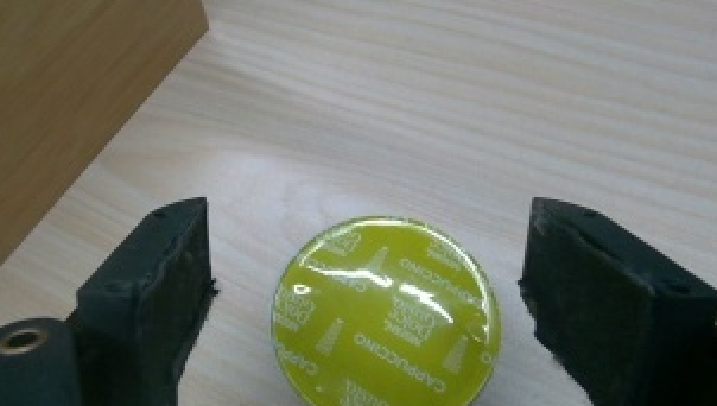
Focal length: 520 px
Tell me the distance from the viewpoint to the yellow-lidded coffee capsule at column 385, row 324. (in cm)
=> About 11.8 cm
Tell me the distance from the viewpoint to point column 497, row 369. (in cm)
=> About 14.8 cm
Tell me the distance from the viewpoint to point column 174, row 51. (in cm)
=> About 21.3 cm
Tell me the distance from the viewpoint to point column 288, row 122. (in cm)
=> About 20.0 cm
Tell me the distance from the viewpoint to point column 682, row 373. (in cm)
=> About 6.8 cm
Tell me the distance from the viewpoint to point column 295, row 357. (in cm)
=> About 11.5 cm
